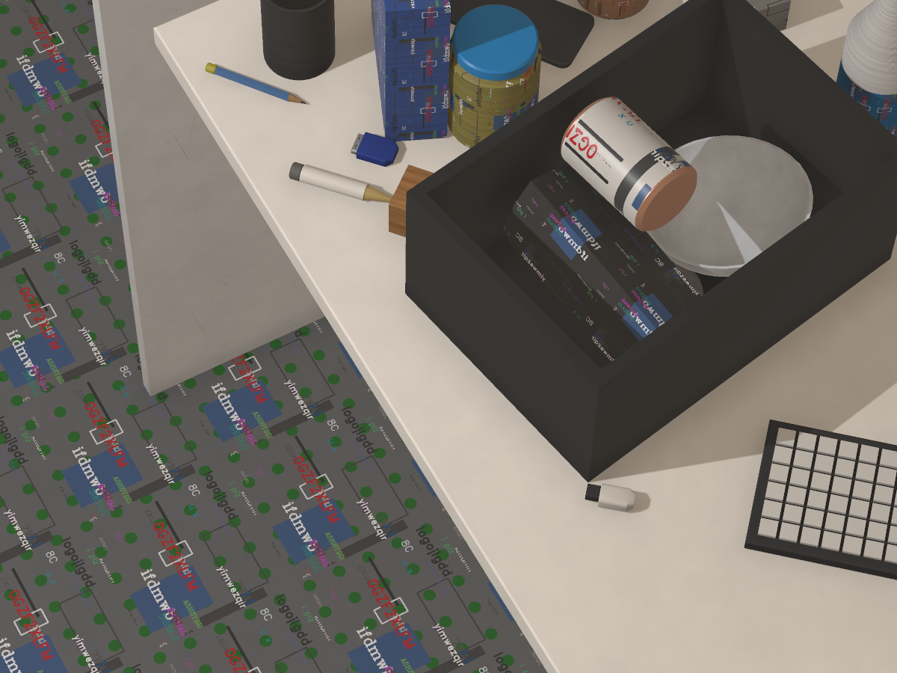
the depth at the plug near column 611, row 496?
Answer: roughly 9.0ft
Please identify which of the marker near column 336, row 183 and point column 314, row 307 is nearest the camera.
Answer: the marker near column 336, row 183
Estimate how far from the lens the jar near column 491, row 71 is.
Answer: roughly 9.4ft
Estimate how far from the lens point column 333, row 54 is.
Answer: roughly 9.9ft
